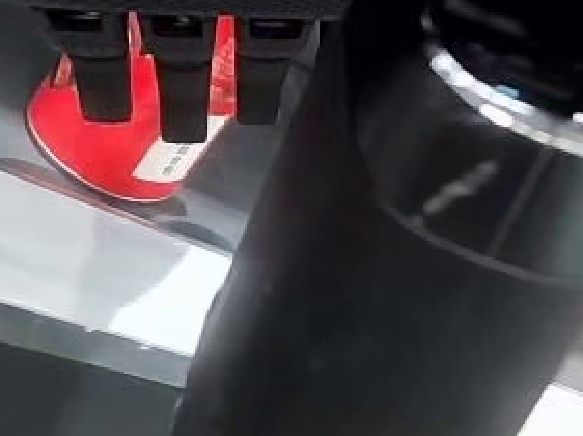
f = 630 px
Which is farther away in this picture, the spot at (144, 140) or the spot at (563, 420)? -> spot at (563, 420)
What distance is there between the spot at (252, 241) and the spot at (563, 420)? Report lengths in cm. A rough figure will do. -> 26
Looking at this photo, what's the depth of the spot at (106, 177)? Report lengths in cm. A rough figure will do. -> 20
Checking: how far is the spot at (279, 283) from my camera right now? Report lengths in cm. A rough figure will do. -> 7
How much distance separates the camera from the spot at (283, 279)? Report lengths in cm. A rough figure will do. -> 7
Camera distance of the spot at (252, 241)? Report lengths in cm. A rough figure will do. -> 7
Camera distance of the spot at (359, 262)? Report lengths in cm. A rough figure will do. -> 6
